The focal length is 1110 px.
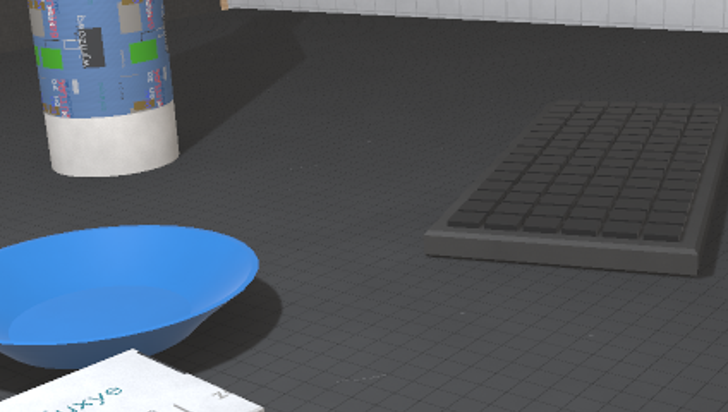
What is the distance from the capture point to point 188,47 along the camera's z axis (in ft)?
4.091

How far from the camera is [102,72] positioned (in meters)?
0.714

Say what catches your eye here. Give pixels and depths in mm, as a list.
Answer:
- plate [91, 292]: 520 mm

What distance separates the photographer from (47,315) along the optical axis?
496mm

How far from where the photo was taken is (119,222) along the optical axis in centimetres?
63.7

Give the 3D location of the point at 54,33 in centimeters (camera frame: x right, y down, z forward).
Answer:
(-19.9, -11.0, 71.1)

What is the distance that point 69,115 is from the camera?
2.380 feet

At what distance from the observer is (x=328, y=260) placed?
559 mm

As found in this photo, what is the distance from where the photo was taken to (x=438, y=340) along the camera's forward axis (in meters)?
0.460

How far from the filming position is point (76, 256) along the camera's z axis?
53.7 centimetres

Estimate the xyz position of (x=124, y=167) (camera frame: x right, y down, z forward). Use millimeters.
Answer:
(-159, -26, 735)
